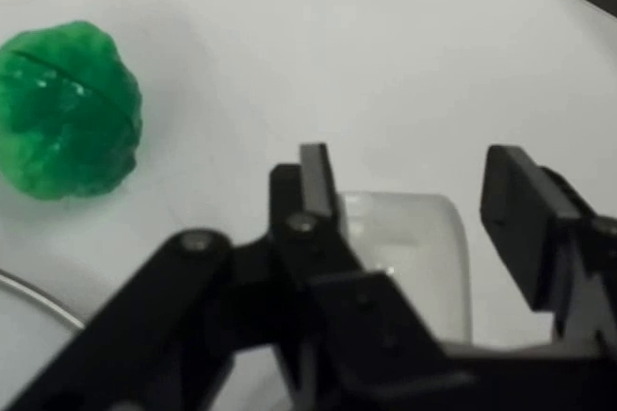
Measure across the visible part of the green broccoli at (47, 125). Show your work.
Actual size ≈ 5.1 cm
Edge pixels: (4, 41), (84, 198)
Apparent size = sqrt((84 - 4)^2 + (198 - 41)^2) = 176 px
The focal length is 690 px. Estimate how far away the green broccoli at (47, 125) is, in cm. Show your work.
Depth = focal length * actual size / apparent size = 690 * 5.1 / 176 = 20.0 cm
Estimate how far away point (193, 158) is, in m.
0.241
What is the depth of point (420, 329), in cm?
9.3
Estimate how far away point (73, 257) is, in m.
0.228
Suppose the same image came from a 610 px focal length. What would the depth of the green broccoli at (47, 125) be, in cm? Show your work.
Depth = focal length * actual size / apparent size = 610 * 5.1 / 176 = 17.7 cm
